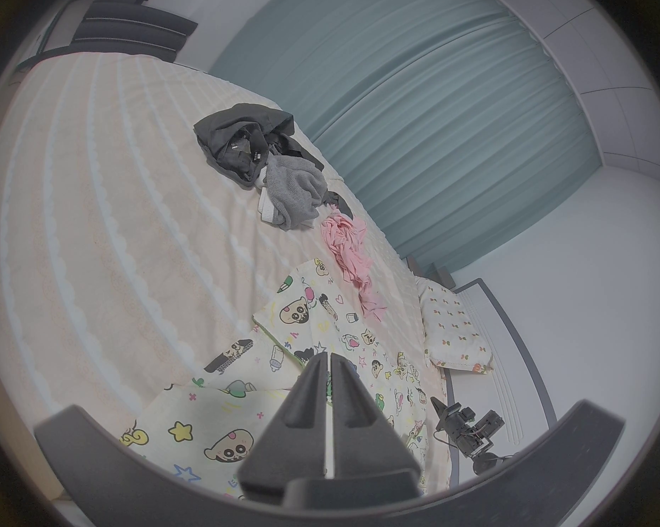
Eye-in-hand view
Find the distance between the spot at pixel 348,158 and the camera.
approx. 136 cm
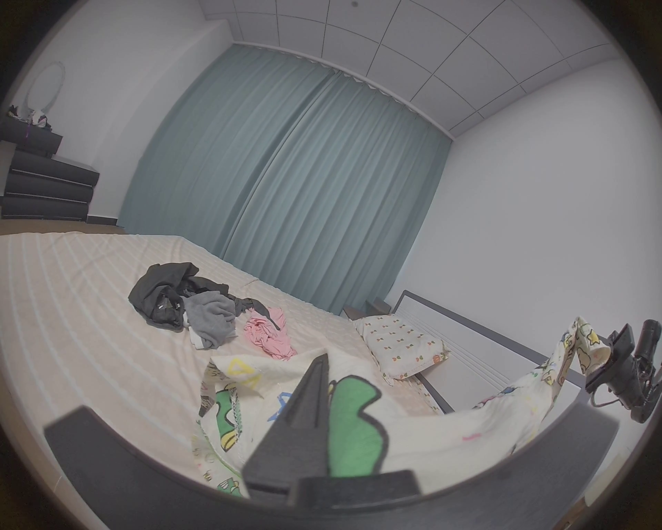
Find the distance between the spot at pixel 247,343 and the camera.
approx. 57 cm
